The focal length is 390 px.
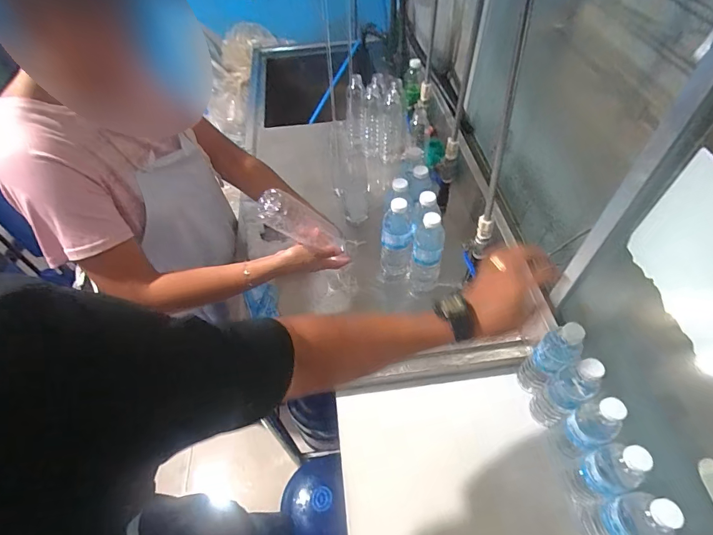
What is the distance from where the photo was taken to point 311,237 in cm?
72.1

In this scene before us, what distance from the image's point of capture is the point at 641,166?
1.668ft

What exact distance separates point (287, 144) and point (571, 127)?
738mm

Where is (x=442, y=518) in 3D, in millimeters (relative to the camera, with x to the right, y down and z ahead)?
(148, 431, 671)

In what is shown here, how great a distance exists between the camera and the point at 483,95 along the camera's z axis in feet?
3.62

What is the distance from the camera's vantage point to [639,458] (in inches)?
20.43

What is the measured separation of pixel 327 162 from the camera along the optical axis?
3.569 ft

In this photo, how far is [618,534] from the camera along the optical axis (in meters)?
0.52

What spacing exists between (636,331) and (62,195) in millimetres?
850

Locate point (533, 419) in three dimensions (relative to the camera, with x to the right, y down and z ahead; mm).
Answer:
(339, 290, 748)

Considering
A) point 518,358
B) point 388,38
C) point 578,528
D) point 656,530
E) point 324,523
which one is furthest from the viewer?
point 388,38

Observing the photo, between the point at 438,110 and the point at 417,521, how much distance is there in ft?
3.25

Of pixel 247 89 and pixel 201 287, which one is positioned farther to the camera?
pixel 247 89

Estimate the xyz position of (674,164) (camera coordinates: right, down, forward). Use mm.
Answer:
(382, -124, 469)

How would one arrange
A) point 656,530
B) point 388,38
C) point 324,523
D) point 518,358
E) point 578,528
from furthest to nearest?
point 388,38 → point 324,523 → point 518,358 → point 578,528 → point 656,530

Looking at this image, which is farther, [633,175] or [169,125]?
[169,125]

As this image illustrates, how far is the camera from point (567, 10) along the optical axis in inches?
35.93

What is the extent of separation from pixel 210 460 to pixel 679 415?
1435 mm

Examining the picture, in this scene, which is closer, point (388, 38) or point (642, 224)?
point (642, 224)

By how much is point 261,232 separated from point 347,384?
17.22 inches

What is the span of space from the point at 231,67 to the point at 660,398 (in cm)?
172.8

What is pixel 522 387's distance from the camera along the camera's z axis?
77.7 cm

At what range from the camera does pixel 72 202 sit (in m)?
0.58
